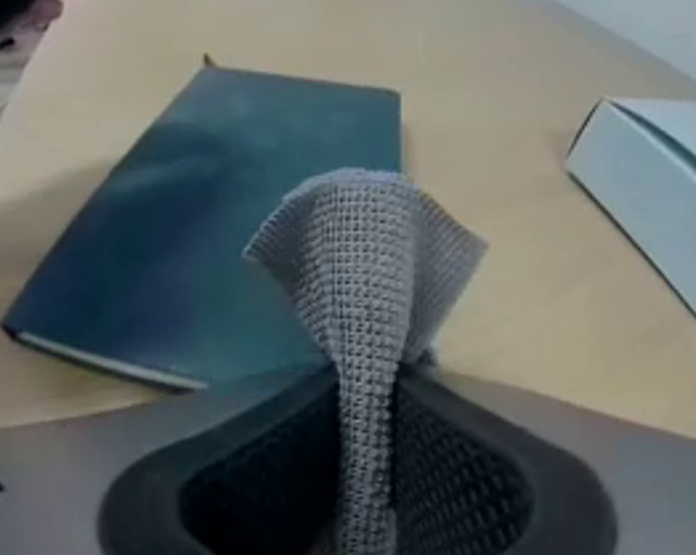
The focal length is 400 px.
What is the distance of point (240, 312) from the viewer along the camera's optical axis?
15.2 cm

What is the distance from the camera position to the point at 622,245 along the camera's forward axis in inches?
8.94

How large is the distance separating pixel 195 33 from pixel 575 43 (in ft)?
1.87

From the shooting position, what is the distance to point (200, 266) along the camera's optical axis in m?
0.16

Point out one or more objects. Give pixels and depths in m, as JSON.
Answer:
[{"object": "dark notebook", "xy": [208, 219], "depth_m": 0.170}, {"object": "grey cloth", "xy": [365, 274], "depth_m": 0.092}, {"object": "table", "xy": [524, 102], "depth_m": 0.332}]

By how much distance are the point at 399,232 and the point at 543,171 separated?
220 mm

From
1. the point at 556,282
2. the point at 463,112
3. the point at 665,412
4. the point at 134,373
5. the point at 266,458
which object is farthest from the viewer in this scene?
the point at 463,112

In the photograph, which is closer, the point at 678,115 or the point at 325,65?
the point at 678,115

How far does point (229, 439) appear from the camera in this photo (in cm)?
7.4

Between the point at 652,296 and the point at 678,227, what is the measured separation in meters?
0.04

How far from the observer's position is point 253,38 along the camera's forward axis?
13.07 inches

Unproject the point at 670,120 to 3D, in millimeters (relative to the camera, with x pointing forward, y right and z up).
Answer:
(207, 215, 91)

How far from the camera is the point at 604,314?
0.19 metres

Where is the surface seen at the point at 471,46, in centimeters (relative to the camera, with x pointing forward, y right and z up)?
(40.9, 14.8, 26.8)

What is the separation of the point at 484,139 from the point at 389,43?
0.590ft

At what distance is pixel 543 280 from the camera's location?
0.664 ft

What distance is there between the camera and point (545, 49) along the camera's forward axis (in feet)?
1.50

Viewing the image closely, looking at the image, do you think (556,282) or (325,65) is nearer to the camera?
(556,282)
